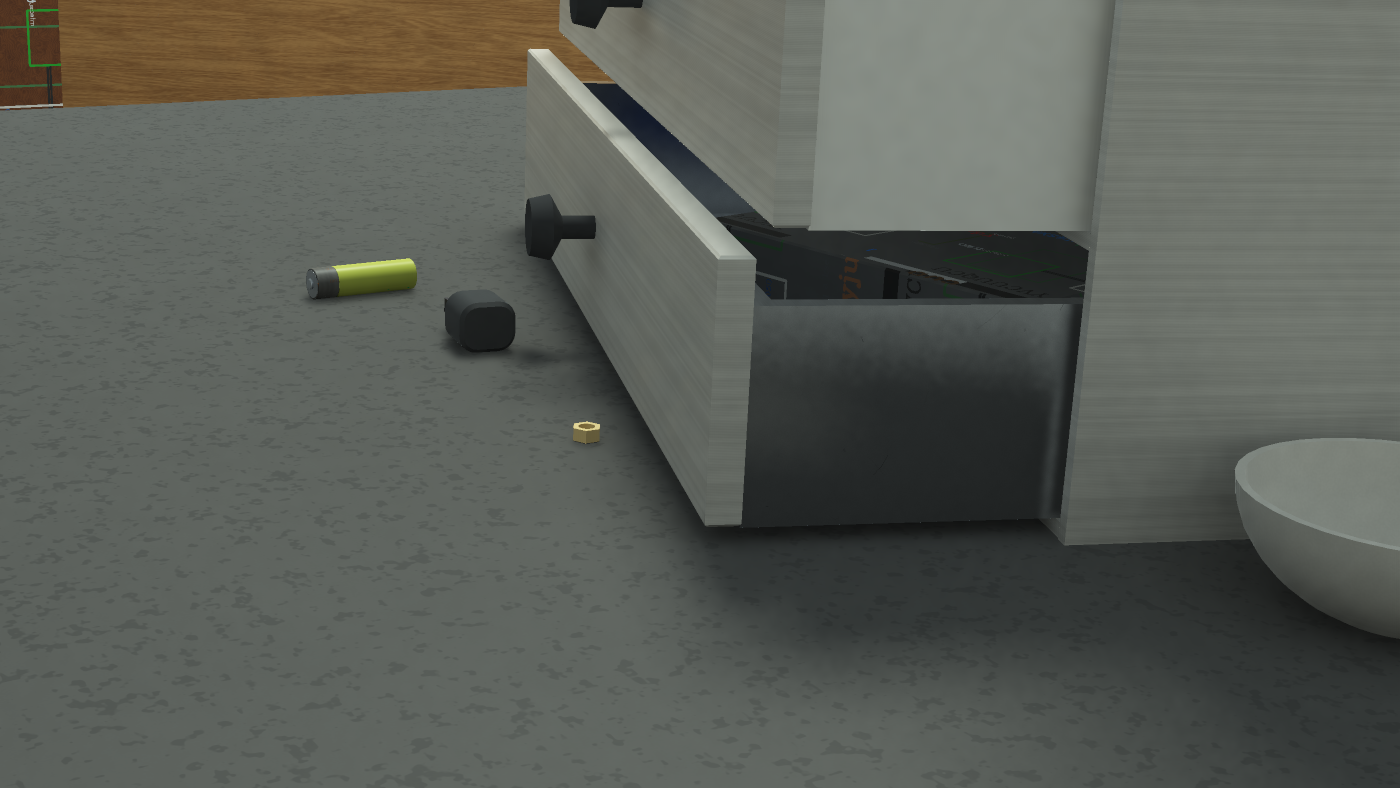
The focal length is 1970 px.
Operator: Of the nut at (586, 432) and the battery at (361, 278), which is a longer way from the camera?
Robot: battery
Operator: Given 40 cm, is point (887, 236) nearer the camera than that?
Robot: no
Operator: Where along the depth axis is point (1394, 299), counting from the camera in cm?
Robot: 64.5
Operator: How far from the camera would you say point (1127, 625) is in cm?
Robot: 58.6
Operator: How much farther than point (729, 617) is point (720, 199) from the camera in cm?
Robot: 50.5
